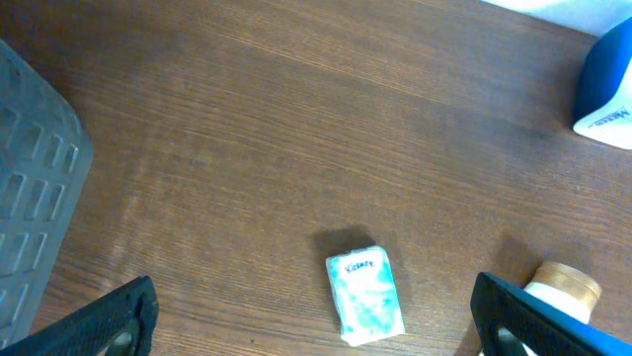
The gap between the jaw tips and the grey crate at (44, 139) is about 0.224 m.
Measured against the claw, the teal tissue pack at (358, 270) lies right.
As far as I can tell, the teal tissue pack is 0.279 m from the camera.
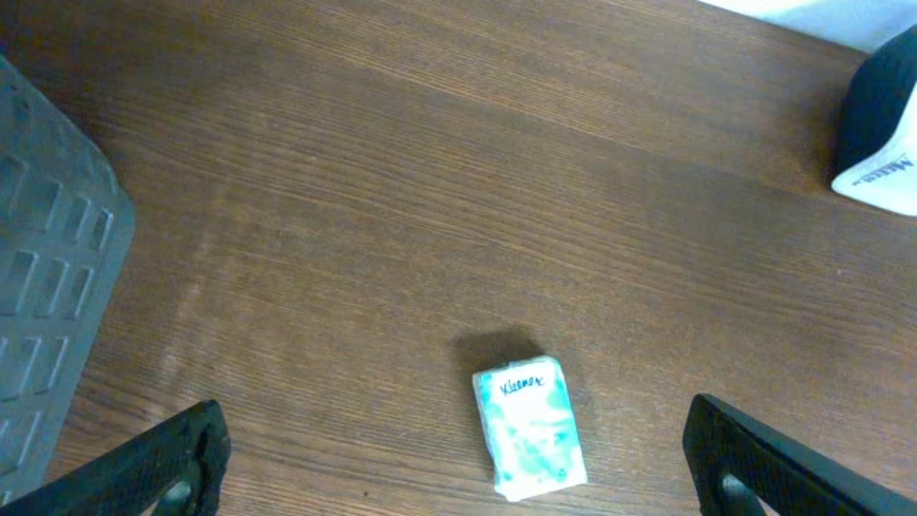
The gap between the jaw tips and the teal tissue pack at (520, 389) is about 0.193 m.
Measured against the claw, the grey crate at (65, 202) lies left.
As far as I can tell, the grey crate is 0.212 m from the camera.
